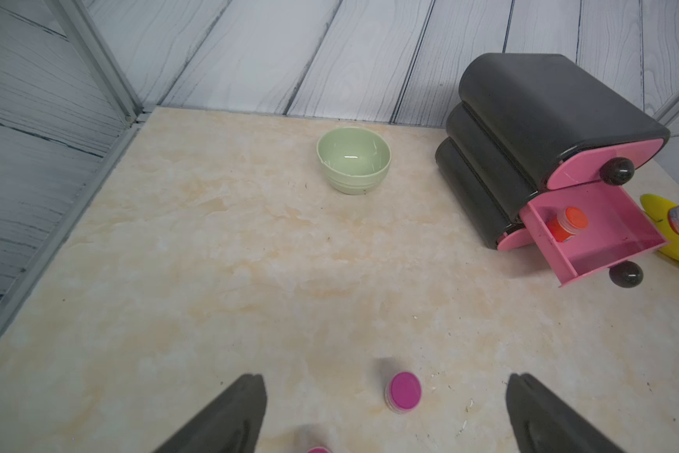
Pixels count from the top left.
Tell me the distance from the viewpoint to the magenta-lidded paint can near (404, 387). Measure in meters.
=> 0.25
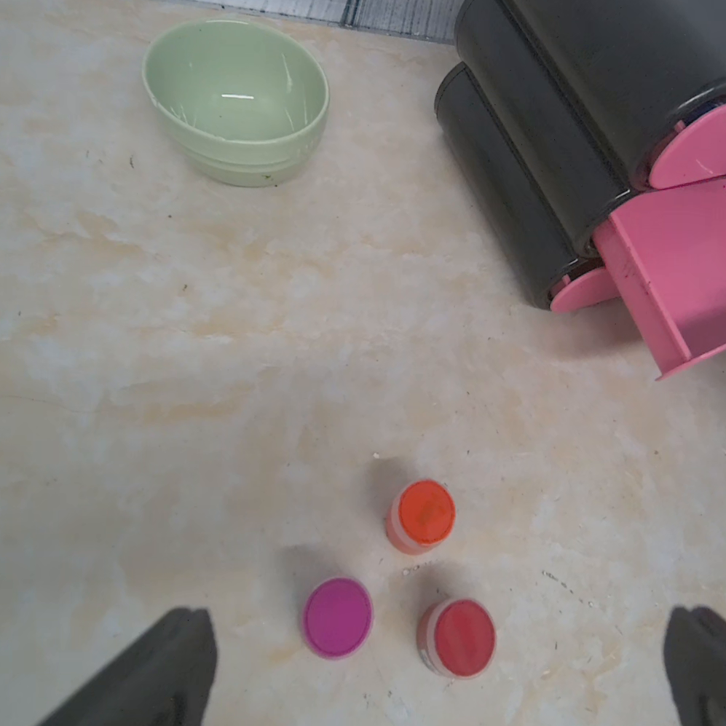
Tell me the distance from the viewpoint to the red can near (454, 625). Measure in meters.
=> 0.23
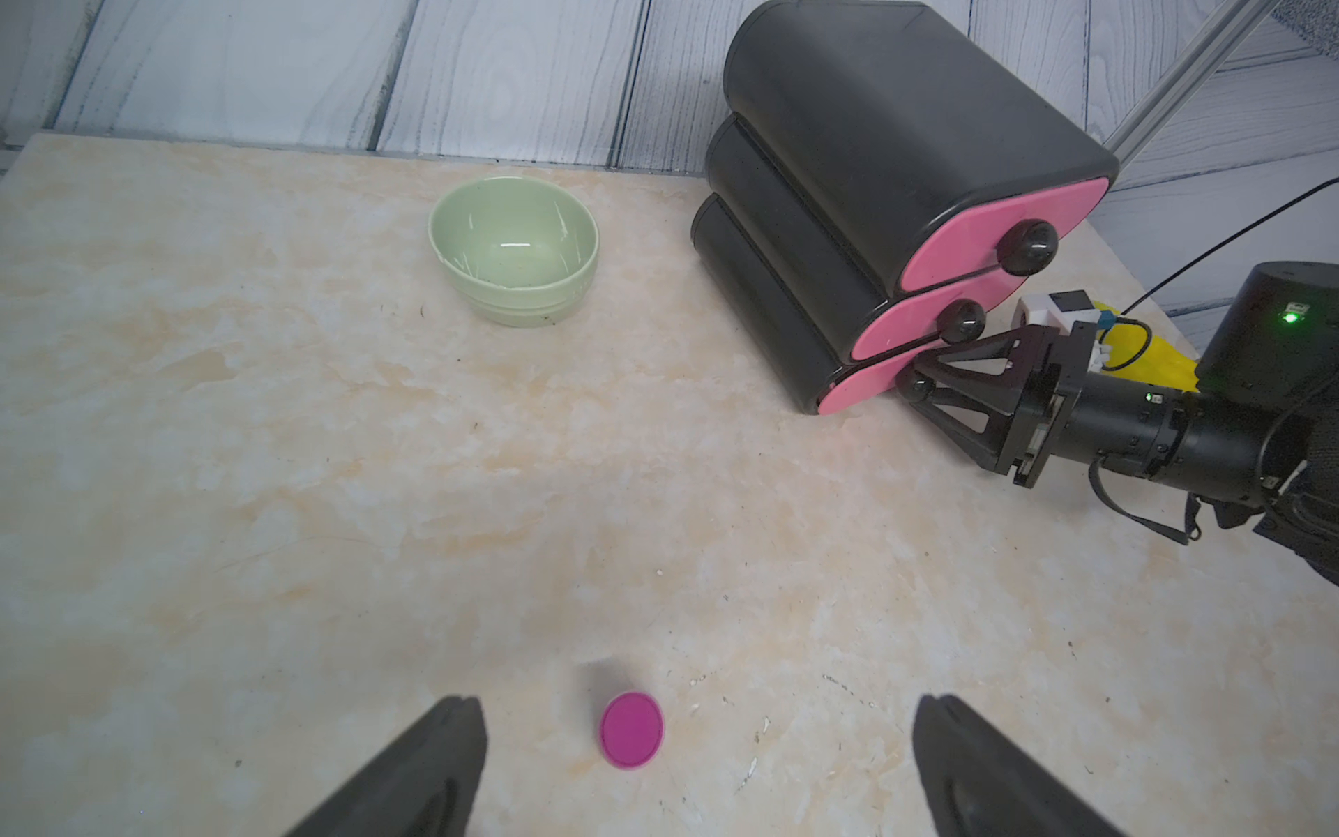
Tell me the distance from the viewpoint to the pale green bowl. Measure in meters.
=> 0.36
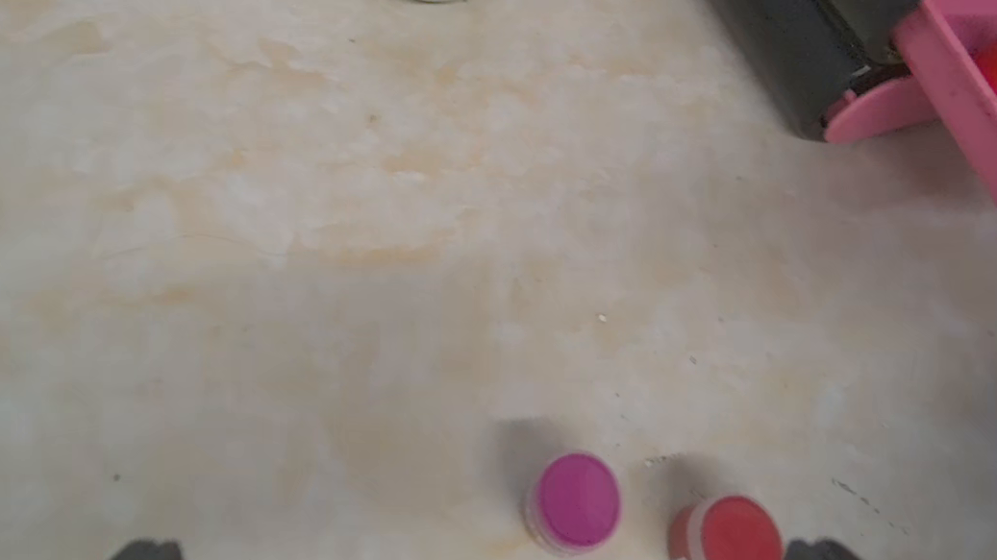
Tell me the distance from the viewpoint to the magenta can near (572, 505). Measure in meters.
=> 0.24
